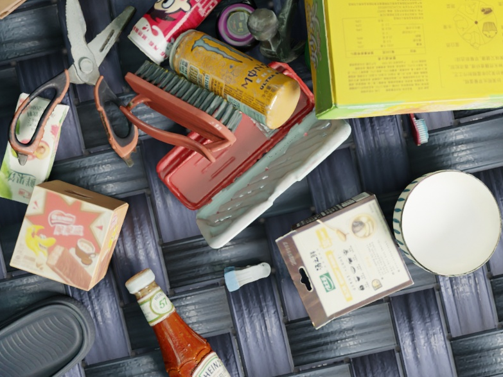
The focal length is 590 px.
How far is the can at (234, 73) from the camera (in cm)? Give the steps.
Opposite edges: (175, 40), (294, 112)
Real span parallel to the image plane: about 15.3 cm
Span in the image = sqrt((294 - 175)^2 + (112 - 40)^2) = 139 px
Distance = focal length * real span / span in the image = 590 * 15.3 / 139 = 64.9 cm
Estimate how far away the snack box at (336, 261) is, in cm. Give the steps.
Opposite edges: (292, 282), (392, 235)
Real span parallel to the image plane: about 12.7 cm
Span in the image = sqrt((392 - 292)^2 + (282 - 235)^2) = 110 px
Distance = focal length * real span / span in the image = 590 * 12.7 / 110 = 68.1 cm
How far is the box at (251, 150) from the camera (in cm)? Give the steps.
Opposite edges: (207, 243), (346, 121)
Real span parallel to the image plane: about 21.1 cm
Span in the image = sqrt((346 - 207)^2 + (243 - 121)^2) = 185 px
Distance = focal length * real span / span in the image = 590 * 21.1 / 185 = 67.3 cm
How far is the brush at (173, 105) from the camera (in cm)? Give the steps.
Opposite edges: (126, 81), (234, 135)
Real span parallel to the image plane: about 13.3 cm
Span in the image = sqrt((234 - 126)^2 + (135 - 81)^2) = 121 px
Distance = focal length * real span / span in the image = 590 * 13.3 / 121 = 64.9 cm
